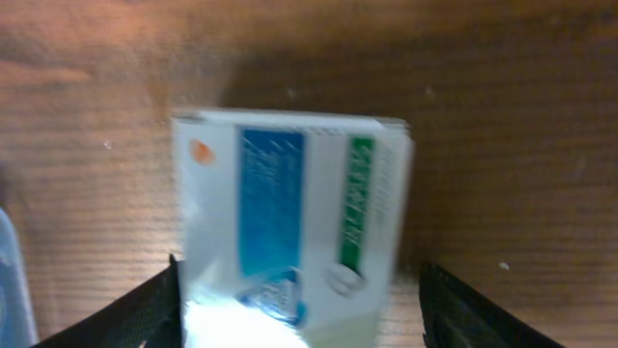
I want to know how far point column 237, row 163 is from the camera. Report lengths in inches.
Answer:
2.6 inches
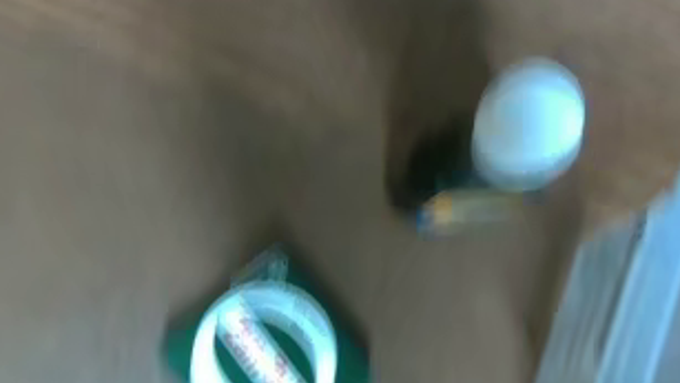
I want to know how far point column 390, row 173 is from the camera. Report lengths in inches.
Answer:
13.0 inches
